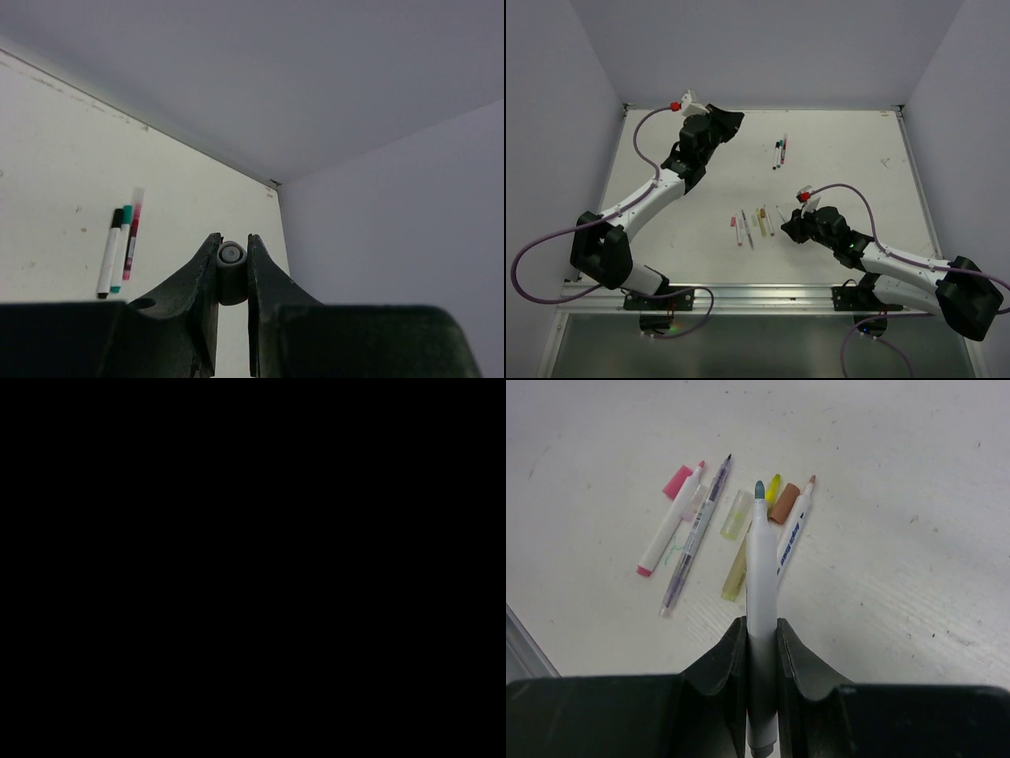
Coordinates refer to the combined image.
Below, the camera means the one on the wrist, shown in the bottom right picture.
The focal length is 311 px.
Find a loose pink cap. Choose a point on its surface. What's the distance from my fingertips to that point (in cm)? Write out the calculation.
Where the fingertips would meet: pixel (761, 611), depth ≈ 14.9 cm
Loose pink cap: pixel (675, 482), depth ≈ 26.9 cm
Ahead = object depth - fingertip depth = 26.9 - 14.9 = 12.0 cm
Right of the fingertips ≈ -7.6 cm
Down from the fingertips ≈ -9.7 cm
Total distance = √(ahead² + right² + down²) = √(12.0² + (-7.6)² + (-9.7)²) = 17.2 cm
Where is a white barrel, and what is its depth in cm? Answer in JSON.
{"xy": [760, 553], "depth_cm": 12.1}
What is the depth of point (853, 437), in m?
0.234
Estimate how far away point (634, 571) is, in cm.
27.0
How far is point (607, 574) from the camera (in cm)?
27.9
